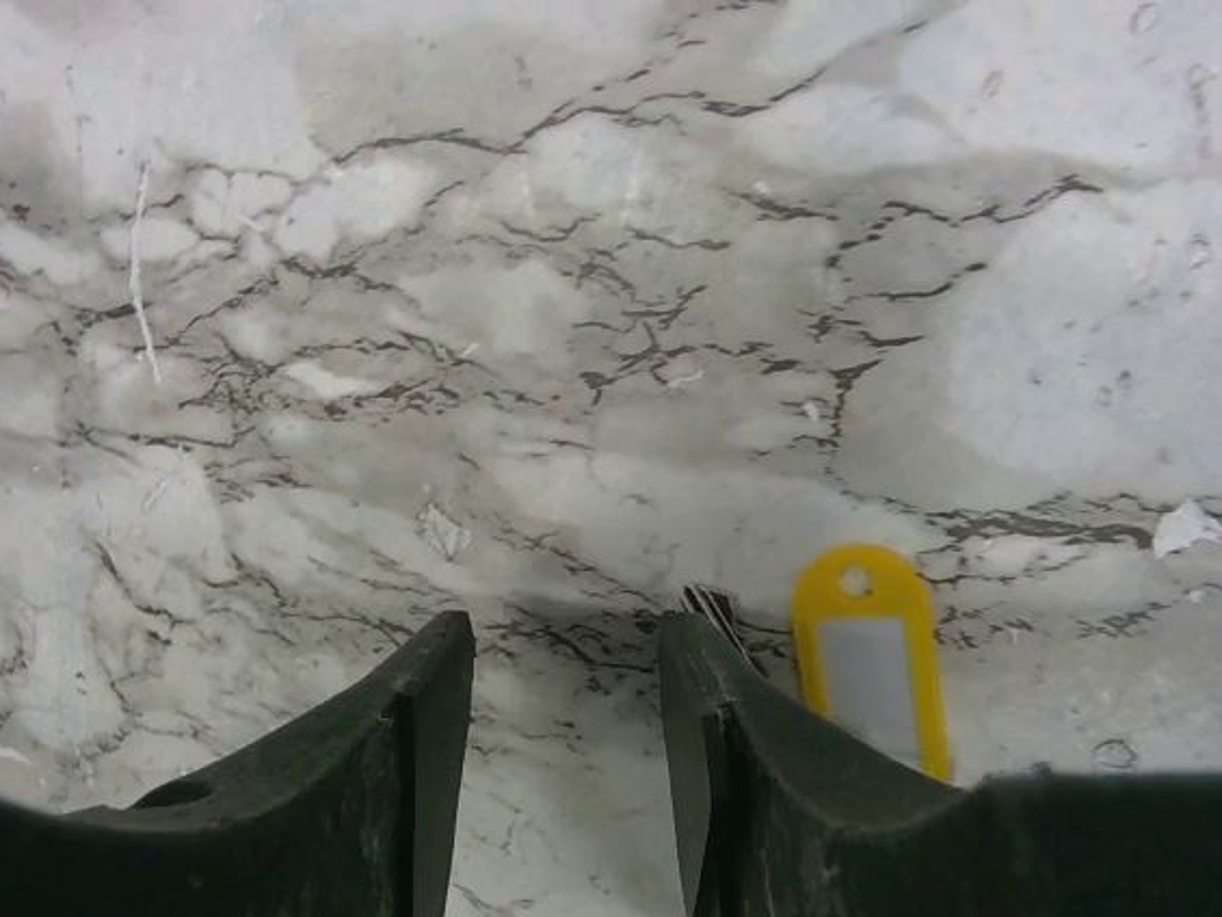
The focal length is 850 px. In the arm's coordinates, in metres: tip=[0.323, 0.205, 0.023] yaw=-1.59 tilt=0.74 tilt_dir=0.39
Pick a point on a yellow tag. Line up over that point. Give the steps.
Yellow tag: pixel (864, 615)
Spot straight below the gripper: (585, 611)
Error right in the picture ≈ 0.049 m
Error up in the picture ≈ 0.005 m
Picture right, in the arm's axes = (cos(yaw), sin(yaw)) = (cos(-1.59), sin(-1.59)) = (-0.019, -1.000)
Picture up, in the arm's axes = (-sin(yaw), cos(yaw)) = (1.000, -0.019)
Move = error right × picture right + error up × picture up = 0.049 × (-0.019, -1.000) + 0.005 × (1.000, -0.019) = (0.004, -0.049) m
Target = tip + move = (0.323, 0.205) + (0.004, -0.049) = (0.327, 0.156) m
Length of the move = √(0.004² + (-0.049)²) = 0.049 m
Lined up before moving (within 0.02 m)? 0.049 ≥ 0.02, so no
